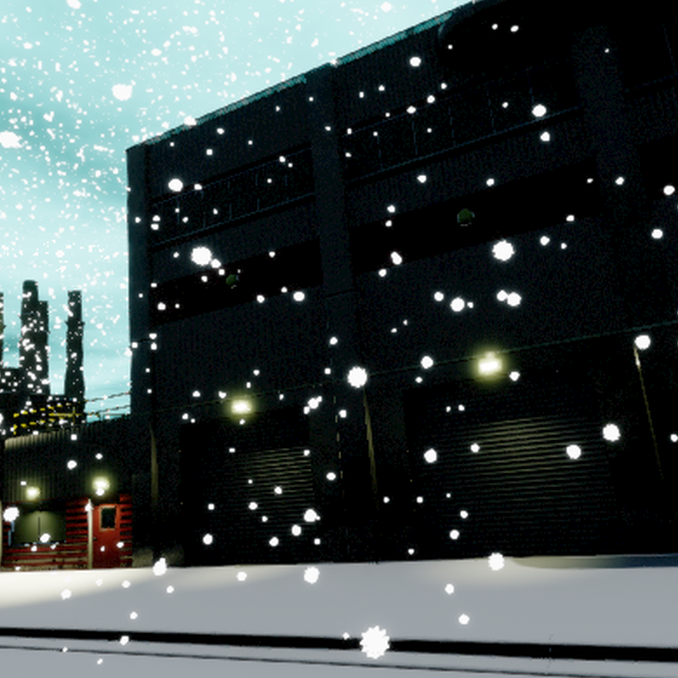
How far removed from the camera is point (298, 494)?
55.2ft

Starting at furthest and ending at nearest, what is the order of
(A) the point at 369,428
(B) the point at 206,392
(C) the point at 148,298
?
1. (C) the point at 148,298
2. (B) the point at 206,392
3. (A) the point at 369,428

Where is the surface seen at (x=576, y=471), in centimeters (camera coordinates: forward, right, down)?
(1302, 577, 320)

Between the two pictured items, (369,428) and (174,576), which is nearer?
(369,428)

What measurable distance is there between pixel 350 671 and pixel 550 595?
3864 millimetres

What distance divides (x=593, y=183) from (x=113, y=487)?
1800cm

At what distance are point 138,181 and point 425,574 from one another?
665 inches

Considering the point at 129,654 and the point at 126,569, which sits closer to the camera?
the point at 129,654

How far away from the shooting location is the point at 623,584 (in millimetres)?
9769

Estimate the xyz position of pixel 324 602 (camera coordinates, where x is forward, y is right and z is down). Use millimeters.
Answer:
(11569, -232, 5329)

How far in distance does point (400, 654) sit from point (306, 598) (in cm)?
380

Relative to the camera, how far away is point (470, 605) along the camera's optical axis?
9892 mm

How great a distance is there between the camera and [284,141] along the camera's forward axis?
1831cm

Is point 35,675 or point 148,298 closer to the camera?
point 35,675

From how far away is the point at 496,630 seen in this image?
27.9ft

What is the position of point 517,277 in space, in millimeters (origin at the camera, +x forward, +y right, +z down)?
(13945, 4657, -1613)

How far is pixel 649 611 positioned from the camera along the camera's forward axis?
8.29m

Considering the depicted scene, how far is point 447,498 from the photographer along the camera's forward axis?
1455cm

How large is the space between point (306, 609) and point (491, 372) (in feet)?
22.7

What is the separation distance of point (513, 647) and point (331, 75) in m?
16.2

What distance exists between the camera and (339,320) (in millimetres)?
16188

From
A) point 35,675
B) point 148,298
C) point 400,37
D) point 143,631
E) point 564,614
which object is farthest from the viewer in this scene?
point 148,298

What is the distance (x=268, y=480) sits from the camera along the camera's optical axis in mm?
17416
